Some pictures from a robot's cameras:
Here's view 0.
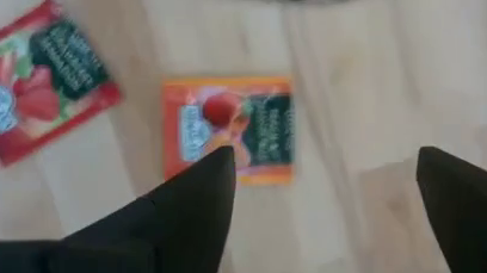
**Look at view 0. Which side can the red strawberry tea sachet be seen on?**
left

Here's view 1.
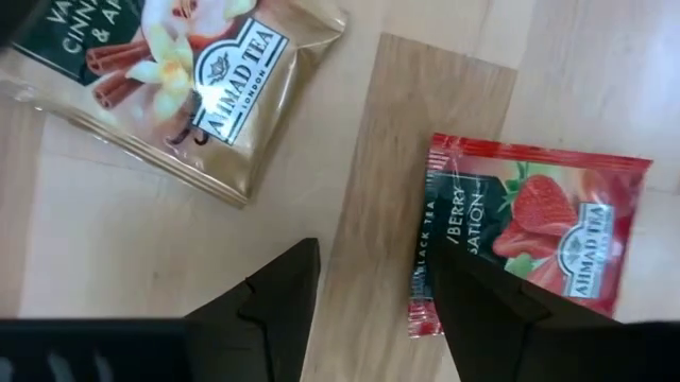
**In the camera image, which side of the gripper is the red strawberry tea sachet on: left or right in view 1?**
right

